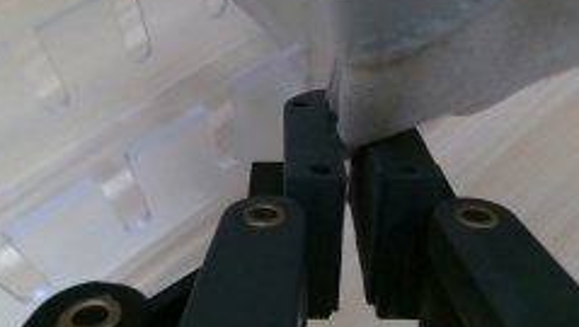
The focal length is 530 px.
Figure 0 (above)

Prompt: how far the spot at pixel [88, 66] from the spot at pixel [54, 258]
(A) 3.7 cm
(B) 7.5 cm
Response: (B) 7.5 cm

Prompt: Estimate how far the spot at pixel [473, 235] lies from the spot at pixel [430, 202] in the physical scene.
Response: 1.3 cm.

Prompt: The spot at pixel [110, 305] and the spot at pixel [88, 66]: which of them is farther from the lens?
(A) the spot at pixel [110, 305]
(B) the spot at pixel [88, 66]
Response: (B) the spot at pixel [88, 66]

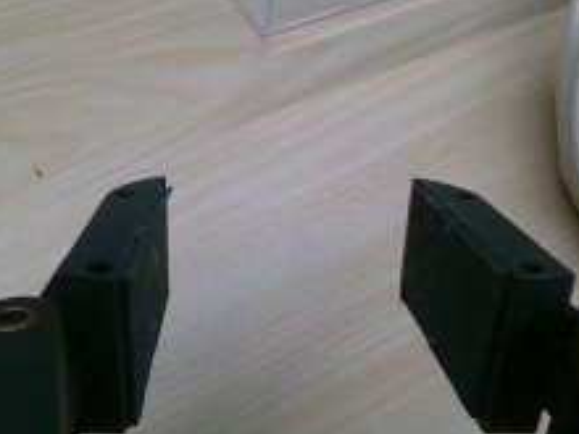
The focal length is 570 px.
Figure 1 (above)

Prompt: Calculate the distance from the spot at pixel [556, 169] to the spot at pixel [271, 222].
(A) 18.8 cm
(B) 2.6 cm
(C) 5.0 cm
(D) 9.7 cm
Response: (D) 9.7 cm

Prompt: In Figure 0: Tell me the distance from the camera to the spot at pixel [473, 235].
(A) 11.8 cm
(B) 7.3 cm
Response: (B) 7.3 cm

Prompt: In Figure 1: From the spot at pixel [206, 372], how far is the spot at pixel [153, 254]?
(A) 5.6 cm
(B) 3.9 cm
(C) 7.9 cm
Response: (A) 5.6 cm

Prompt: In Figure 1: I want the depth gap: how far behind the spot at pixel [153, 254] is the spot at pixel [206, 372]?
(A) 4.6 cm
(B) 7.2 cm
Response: (A) 4.6 cm

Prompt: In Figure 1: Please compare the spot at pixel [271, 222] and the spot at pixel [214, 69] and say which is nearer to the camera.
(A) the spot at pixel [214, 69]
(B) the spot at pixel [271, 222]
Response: (B) the spot at pixel [271, 222]

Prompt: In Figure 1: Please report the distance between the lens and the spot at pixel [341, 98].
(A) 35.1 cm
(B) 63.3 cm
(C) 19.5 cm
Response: (C) 19.5 cm

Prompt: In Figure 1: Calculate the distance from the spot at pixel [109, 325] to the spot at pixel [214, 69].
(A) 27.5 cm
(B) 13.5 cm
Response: (B) 13.5 cm

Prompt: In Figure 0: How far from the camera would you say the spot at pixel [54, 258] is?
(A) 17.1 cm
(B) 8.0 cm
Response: (A) 17.1 cm

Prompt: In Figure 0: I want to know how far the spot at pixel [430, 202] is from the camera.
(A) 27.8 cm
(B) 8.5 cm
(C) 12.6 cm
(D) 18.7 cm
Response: (B) 8.5 cm

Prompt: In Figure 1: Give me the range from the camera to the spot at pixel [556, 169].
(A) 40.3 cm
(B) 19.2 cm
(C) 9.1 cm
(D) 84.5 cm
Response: (B) 19.2 cm

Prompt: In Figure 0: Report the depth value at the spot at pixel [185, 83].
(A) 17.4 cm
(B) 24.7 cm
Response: (B) 24.7 cm

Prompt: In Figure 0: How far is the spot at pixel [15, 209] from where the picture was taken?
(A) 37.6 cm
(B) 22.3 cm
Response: (B) 22.3 cm

